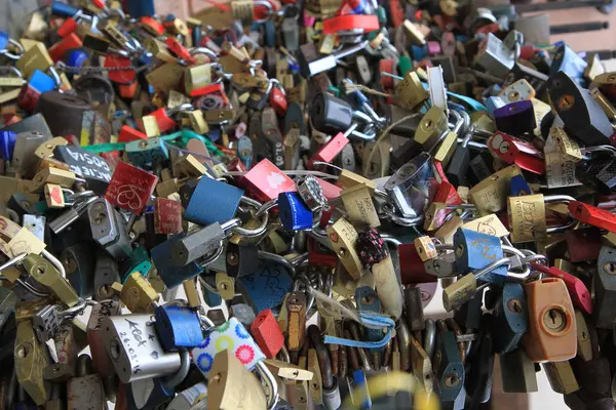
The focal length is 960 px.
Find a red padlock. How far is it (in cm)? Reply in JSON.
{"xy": [571, 286], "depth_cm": 59.3}
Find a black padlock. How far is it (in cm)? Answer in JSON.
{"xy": [579, 111], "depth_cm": 64.5}
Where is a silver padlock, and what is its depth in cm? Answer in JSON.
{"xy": [137, 349], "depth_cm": 54.2}
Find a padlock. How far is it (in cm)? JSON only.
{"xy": [549, 322], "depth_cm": 57.7}
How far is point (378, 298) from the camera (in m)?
0.61
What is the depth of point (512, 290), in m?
0.59
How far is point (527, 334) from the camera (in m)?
0.59
